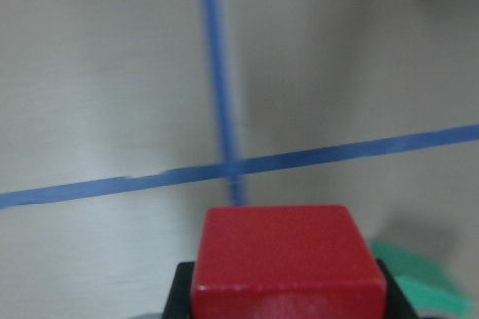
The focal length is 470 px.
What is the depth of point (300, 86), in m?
0.294
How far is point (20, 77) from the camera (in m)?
0.289
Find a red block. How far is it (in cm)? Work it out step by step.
Pixel: (290, 283)
Endpoints: (193, 282), (384, 282)
Size in the image = 384 - 193 = 191 px
Physical size ~ 4.8 cm
Distance = focal length * physical size / size in the image = 470 * 4.8 / 191 = 11.8 cm
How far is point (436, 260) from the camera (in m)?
0.323
